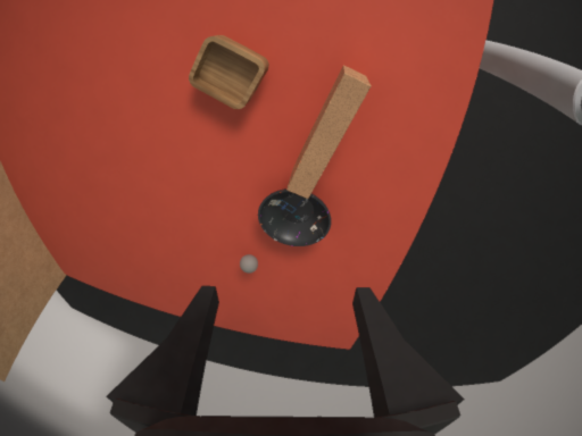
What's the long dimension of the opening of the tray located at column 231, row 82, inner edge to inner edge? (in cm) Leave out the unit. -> 7.9
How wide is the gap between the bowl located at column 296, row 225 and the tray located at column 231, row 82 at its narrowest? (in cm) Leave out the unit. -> 13.8
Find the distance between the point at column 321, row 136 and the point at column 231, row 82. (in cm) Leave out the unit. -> 15.2
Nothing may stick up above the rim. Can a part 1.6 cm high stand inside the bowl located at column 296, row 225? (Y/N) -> Y
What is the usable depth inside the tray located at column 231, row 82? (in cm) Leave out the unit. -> 2.0
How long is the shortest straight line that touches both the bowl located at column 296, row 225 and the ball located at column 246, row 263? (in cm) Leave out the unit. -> 9.6
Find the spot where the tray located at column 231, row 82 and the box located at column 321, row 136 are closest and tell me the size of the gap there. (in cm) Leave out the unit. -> 8.9
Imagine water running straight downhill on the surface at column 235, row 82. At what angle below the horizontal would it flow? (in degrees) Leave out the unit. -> 0
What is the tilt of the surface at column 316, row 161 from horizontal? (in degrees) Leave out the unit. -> 0
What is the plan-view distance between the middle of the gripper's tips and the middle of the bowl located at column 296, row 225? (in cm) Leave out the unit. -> 20.4
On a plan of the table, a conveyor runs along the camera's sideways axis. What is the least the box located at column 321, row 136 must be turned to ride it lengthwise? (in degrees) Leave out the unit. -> 68
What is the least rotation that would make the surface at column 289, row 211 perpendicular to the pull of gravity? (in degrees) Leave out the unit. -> 0
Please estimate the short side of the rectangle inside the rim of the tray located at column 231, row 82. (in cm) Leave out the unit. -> 6.5
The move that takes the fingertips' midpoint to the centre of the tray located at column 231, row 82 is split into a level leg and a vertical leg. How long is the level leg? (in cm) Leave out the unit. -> 13.5
